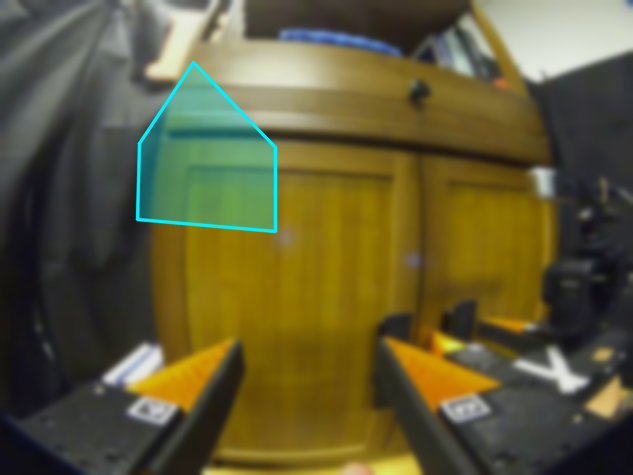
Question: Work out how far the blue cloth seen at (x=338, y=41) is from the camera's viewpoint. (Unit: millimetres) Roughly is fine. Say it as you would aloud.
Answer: Two hundred ninety-seven millimetres

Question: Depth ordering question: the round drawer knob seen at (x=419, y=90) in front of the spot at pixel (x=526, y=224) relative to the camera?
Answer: Yes

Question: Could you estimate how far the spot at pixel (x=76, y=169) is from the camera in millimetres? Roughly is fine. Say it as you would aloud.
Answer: Four hundred thirty-eight millimetres

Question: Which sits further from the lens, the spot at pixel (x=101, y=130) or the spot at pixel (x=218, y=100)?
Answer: The spot at pixel (x=101, y=130)

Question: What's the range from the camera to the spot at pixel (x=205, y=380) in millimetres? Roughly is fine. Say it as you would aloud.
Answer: One hundred six millimetres

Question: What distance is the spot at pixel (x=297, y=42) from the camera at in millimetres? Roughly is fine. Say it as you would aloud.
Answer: Two hundred sixty-eight millimetres

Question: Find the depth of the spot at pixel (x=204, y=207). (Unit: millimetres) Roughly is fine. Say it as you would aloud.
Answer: Two hundred forty-nine millimetres

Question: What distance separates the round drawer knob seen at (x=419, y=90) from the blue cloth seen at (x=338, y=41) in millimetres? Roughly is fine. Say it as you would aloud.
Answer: One hundred fifty millimetres

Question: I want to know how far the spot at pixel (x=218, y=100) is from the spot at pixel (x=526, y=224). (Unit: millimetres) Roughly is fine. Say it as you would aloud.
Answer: Four hundred fifty-two millimetres

